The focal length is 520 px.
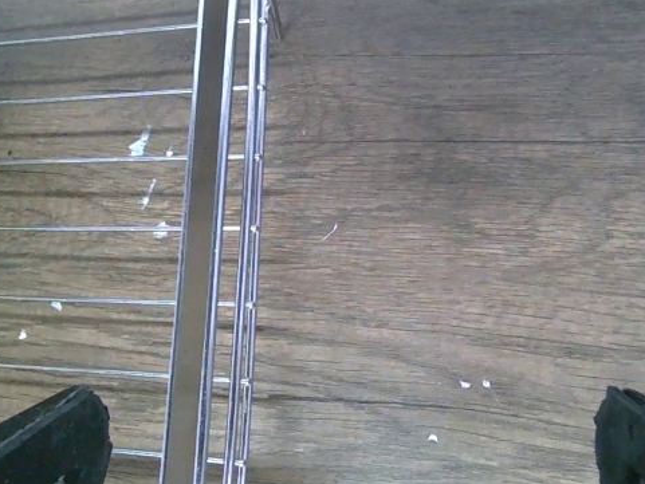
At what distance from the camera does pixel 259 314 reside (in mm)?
232

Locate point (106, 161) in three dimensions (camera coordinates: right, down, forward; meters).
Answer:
(-0.097, -0.036, 0.237)

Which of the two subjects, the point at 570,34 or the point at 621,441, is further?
the point at 570,34

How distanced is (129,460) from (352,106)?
0.187 m

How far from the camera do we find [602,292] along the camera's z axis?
0.200 m

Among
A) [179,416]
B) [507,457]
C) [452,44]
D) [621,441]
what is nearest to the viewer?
[621,441]

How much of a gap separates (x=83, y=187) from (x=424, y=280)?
17.2 cm

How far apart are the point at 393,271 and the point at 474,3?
0.126m

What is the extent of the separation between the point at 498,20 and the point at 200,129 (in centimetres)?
16.3

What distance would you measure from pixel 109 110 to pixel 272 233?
0.110 m

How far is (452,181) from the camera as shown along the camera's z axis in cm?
22.0

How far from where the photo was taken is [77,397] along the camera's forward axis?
0.088 metres

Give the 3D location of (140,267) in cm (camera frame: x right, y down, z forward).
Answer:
(-8.5, 1.2, 24.8)

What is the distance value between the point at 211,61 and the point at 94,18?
190 mm

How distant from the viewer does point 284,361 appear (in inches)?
8.90

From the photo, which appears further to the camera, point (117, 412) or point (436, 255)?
point (117, 412)

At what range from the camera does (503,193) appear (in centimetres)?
21.5

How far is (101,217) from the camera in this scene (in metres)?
0.257

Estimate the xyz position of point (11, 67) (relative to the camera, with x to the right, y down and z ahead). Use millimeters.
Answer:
(-167, -94, 283)

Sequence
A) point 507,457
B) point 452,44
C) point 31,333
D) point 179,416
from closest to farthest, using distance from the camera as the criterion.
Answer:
point 179,416 → point 507,457 → point 452,44 → point 31,333

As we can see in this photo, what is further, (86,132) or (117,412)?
(86,132)

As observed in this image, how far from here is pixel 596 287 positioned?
20.1 centimetres

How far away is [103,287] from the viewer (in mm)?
251
